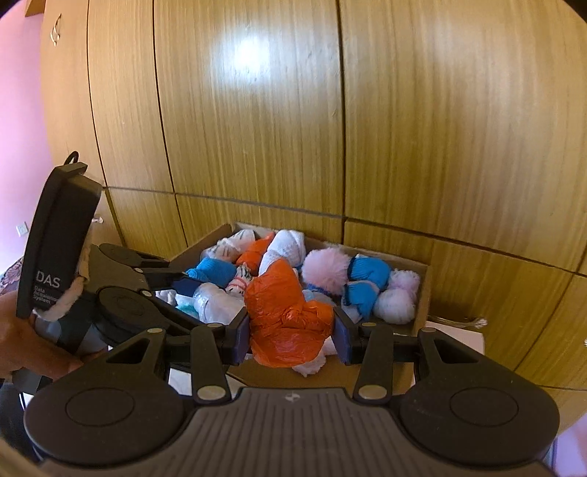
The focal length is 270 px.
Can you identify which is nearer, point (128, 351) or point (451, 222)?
point (128, 351)

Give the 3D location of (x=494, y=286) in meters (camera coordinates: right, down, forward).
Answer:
(0.224, 0.047, 0.239)

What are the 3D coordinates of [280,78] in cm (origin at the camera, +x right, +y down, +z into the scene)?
(-1.1, -17.7, 25.9)

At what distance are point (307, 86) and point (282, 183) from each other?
119mm

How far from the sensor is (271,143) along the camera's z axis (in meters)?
0.305

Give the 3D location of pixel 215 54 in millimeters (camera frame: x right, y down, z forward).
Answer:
(-95, -237, 277)

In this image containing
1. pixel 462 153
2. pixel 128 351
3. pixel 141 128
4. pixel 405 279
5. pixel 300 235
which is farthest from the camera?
pixel 141 128

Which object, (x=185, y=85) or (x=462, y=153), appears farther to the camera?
(x=185, y=85)

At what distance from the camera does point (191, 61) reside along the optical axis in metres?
0.296

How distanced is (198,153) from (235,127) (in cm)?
8.4

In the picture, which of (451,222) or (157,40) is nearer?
(451,222)

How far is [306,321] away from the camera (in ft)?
0.370

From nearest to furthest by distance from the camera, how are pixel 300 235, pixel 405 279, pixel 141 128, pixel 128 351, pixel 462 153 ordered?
pixel 128 351, pixel 462 153, pixel 405 279, pixel 300 235, pixel 141 128

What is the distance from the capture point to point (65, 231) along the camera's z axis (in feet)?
0.305

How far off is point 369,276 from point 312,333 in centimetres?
16.1

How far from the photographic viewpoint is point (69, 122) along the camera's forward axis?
542mm

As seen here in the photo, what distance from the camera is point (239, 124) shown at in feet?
1.029

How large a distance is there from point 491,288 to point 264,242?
0.917 feet

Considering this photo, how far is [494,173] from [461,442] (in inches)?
9.37

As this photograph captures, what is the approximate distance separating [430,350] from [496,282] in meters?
0.246

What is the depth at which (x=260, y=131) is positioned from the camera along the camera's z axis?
11.96 inches

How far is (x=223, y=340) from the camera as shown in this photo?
91 mm

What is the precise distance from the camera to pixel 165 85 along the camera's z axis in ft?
1.104
